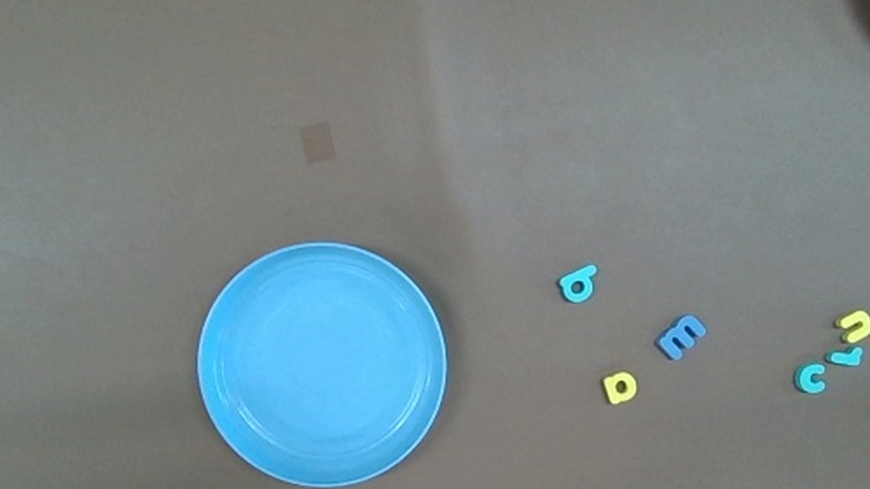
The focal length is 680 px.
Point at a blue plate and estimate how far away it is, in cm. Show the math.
Pixel: (322, 341)
Opposite edges: (198, 365), (446, 365)
Size in the image = 446 − 198 = 248 px
Physical size ≈ 19.8 cm
Distance = focal length × physical size / size in the image = 680 × 19.8 / 248 = 54.3 cm
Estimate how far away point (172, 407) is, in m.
0.57
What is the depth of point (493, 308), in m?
0.56
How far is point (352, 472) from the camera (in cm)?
56.0
